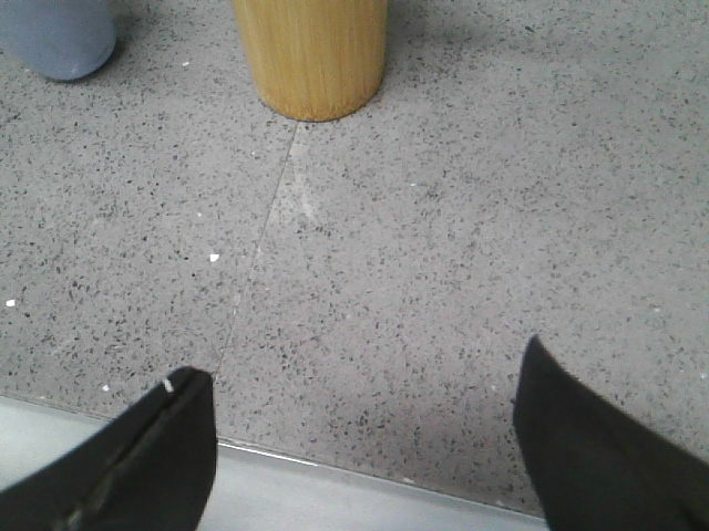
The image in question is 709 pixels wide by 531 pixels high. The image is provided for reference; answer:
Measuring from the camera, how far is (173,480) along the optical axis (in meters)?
0.094

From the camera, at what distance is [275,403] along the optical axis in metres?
0.251

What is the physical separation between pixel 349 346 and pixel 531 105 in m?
0.176

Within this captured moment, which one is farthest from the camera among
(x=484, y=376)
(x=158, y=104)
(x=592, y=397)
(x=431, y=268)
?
(x=158, y=104)

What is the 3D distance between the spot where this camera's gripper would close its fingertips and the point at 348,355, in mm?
144

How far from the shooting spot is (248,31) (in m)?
0.275

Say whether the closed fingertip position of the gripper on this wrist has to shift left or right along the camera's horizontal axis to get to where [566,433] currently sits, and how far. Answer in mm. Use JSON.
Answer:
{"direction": "right", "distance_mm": 32}

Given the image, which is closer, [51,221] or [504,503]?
[504,503]

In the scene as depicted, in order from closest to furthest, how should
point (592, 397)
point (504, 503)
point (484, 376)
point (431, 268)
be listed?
point (592, 397) → point (504, 503) → point (484, 376) → point (431, 268)

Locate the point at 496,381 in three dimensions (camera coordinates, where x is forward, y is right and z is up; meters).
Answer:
(0.252, 0.067, -0.059)

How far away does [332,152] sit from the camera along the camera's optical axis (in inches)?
12.11

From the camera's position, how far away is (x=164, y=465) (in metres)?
0.091

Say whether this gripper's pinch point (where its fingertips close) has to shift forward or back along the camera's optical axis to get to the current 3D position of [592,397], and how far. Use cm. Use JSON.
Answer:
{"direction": "back", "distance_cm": 2.3}

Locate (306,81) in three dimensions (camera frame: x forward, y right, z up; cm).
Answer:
(28.6, -2.3, 9.0)

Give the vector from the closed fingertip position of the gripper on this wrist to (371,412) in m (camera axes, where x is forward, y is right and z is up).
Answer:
(0.132, 0.006, -0.041)

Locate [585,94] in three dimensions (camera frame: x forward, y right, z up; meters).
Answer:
(0.319, 0.136, 0.092)

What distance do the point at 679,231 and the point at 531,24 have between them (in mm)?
155

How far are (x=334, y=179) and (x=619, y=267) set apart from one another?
0.502 feet

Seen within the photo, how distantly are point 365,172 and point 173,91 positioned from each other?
129 millimetres

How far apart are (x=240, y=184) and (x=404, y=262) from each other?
0.330 feet

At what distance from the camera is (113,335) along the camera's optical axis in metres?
0.267

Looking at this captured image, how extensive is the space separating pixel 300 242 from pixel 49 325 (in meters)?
0.129

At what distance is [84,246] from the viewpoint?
0.945ft

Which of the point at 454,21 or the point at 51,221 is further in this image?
the point at 454,21

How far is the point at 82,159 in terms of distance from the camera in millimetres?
310

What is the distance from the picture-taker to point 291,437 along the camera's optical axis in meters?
0.245
